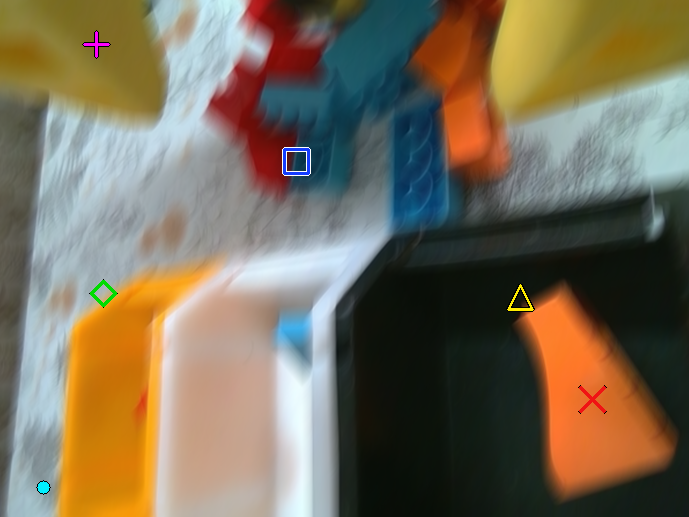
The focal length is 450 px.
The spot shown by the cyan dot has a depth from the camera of 0.488 meters.
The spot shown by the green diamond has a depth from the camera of 0.460 meters.
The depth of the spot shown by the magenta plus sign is 0.068 meters.
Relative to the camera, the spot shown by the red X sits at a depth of 0.157 meters.
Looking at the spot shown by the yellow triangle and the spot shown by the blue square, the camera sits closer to the spot shown by the yellow triangle.
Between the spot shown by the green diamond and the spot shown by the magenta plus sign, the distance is 0.451 meters.
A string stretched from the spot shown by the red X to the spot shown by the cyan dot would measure 0.576 meters.
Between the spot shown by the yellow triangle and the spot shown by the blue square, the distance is 0.154 meters.
